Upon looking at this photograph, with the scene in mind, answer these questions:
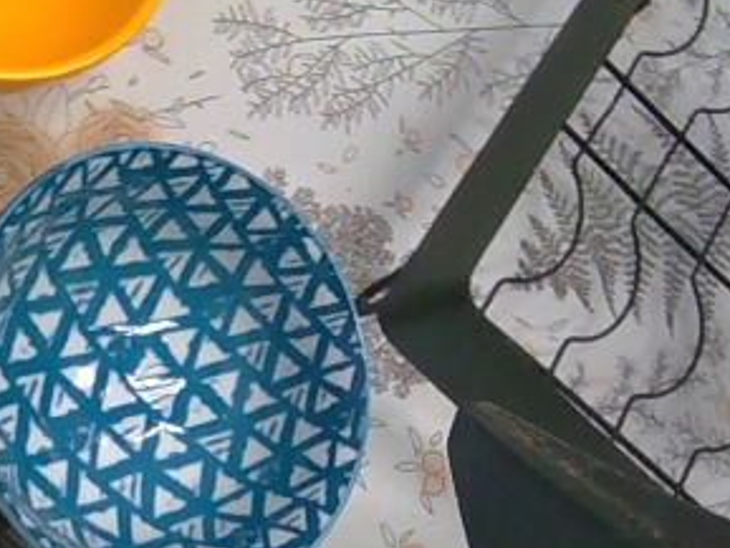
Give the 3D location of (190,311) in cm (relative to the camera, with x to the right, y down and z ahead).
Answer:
(-5.2, 1.1, 29.3)

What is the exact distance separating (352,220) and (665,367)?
0.156 meters

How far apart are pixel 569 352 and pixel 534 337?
0.059 ft

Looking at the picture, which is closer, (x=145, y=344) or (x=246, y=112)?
(x=145, y=344)

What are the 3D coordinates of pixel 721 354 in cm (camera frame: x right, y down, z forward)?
(15.0, 3.5, 46.2)

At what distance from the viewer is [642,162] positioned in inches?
18.13

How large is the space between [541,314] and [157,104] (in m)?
0.175

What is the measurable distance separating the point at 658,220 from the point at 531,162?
14.1 centimetres

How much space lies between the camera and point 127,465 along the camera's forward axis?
27.5 cm

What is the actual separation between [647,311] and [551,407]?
0.460 feet

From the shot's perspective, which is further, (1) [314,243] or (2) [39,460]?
(1) [314,243]

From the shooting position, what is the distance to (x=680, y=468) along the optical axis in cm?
43.8

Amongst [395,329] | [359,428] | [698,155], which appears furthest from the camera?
[698,155]

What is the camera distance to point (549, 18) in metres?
0.449

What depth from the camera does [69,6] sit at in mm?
302

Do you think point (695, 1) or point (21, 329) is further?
point (695, 1)

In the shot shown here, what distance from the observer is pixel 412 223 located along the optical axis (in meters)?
0.393

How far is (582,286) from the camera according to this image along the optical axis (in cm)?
43.0

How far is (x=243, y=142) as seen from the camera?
0.362m

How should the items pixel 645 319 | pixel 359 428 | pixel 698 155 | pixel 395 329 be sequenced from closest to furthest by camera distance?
pixel 359 428, pixel 395 329, pixel 645 319, pixel 698 155

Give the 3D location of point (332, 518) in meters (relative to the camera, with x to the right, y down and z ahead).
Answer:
(-0.009, 0.064, 0.260)

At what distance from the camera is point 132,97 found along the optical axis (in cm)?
34.3

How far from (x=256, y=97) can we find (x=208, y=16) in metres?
0.035
